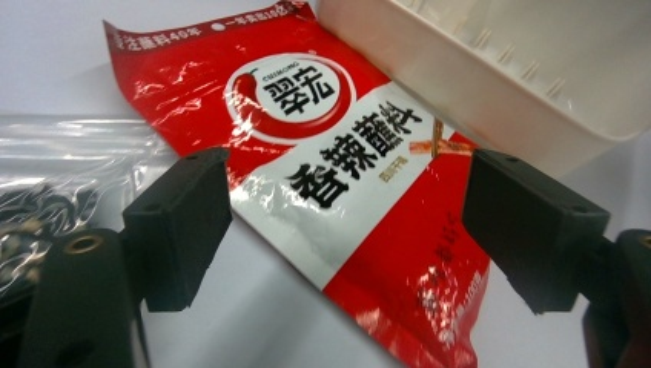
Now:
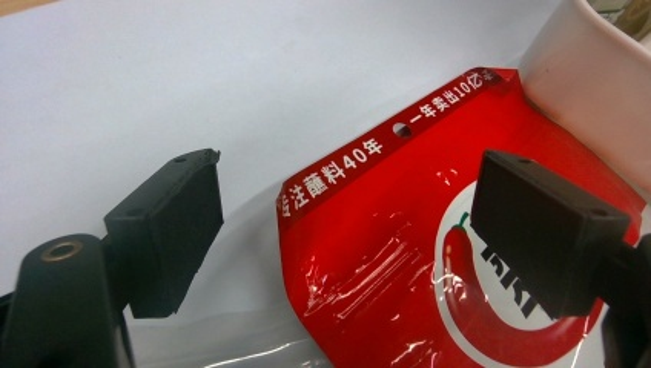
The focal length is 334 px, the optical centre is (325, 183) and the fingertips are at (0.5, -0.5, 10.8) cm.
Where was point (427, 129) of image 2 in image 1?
[238, 29]
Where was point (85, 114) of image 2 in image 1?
out of view
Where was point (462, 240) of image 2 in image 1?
[250, 79]
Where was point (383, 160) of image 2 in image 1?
[200, 38]
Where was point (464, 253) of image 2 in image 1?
[250, 85]
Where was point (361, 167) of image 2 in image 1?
[183, 40]
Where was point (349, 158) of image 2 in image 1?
[174, 34]
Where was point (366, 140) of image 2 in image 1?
[189, 28]
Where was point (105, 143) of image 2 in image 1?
out of view
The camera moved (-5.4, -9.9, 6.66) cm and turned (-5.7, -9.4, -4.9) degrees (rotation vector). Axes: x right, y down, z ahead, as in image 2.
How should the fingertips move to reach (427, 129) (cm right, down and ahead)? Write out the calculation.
Match in image 1: (238, 29)
Lens distortion: small
With the camera's turn undone = (238, 29) rotated by (5.7, 9.4, 4.9) degrees = (307, -13)
Disparity in y = -13 - 129 = -142 px
Pixels from centre = -13 - 183 = -196 px
Depth = (focal length * move down - pixels from centre * move ahead) / disparity = (334 * (-9.9) - (-196) * 6.66) / (-142) = (-3306.6 - (-1305.36)) / (-142) = -2001.24 / (-142) = 14.1 cm
Right of the camera = (x - centre x) * depth / focal length = (427 - 325) * 14.1 / 334 = 4.3 cm
Down from the camera = (y - centre y) * depth / focal length = (129 - 183) * 14.1 / 334 = -2.3 cm
From the fingertips = (right, down, depth) - fingertips = (4.3, -2.3, 14.1) - (0.5, -0.5, 10.8) = (3.8, -1.8, 3.3) cm
Would closing now pinch that exact spot? no
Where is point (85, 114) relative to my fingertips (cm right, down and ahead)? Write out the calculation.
Match in image 1: out of view, so can't triangulate
Depth ≈ 12.7 cm
Right of the camera = (x - centre x) * depth / focal length = (85 - 325) * 12.7 / 334 = -9.1 cm
Down from the camera = (y - centre y) * depth / focal length = (114 - 183) * 12.7 / 334 = -2.6 cm
From the fingertips = (right, down, depth) - fingertips = (-9.1, -2.6, 12.7) - (0.5, -0.5, 10.8) = (-9.6, -2.1, 1.9) cm
Would closing now pinch that exact spot? no
